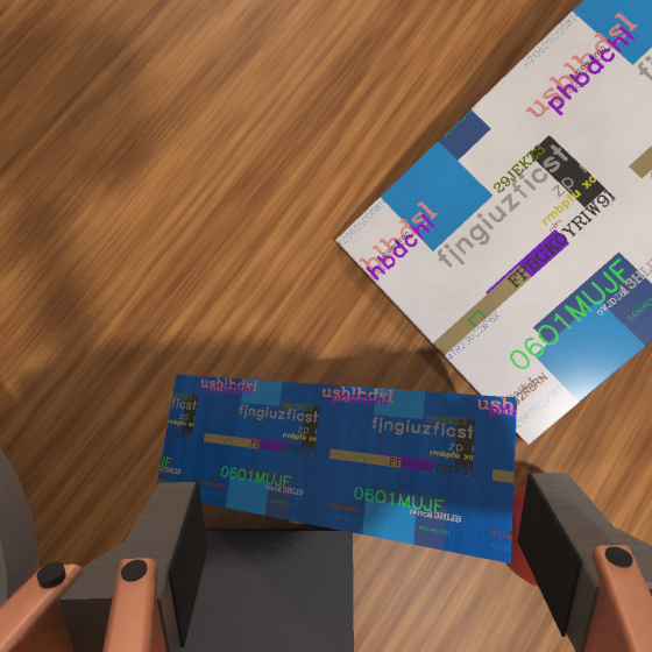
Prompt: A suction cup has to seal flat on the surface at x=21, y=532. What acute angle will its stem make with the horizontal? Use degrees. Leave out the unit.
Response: 11

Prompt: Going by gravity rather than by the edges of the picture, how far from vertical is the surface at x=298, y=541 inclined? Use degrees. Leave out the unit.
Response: 90

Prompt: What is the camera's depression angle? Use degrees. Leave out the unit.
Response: 78

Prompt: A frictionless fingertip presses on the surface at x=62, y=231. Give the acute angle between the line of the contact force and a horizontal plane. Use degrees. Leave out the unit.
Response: 90

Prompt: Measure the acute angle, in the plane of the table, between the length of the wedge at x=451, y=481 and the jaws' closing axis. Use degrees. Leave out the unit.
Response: 8

